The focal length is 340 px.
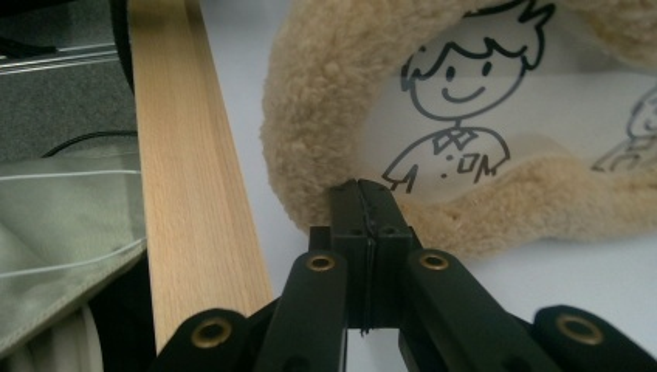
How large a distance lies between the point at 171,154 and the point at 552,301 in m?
0.197

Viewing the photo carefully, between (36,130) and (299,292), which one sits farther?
(36,130)

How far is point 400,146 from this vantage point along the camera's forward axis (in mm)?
121

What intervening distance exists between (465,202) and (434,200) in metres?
0.013

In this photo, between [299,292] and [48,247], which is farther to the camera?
[48,247]

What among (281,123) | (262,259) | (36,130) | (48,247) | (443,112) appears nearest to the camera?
(281,123)

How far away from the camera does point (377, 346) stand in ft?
0.393

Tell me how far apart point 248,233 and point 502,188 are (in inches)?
4.53

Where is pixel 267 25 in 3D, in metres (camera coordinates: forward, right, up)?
(0.207, -0.037, 0.100)

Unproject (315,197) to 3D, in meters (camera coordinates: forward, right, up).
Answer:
(0.108, -0.004, -0.003)

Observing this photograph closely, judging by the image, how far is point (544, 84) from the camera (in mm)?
108

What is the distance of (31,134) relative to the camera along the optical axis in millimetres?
943

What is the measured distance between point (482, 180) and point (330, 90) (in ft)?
0.291

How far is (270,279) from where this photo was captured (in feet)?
0.457

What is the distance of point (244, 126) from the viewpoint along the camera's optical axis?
172 millimetres

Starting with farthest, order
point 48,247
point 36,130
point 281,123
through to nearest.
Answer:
point 36,130
point 48,247
point 281,123

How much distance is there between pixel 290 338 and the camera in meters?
0.053

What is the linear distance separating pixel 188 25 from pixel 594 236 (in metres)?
0.259

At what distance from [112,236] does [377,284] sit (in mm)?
210

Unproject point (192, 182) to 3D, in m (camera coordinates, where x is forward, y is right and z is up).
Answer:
(0.174, -0.070, 0.003)

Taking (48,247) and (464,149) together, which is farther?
(48,247)

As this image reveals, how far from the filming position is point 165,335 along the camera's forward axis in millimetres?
142

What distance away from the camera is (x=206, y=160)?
0.590ft
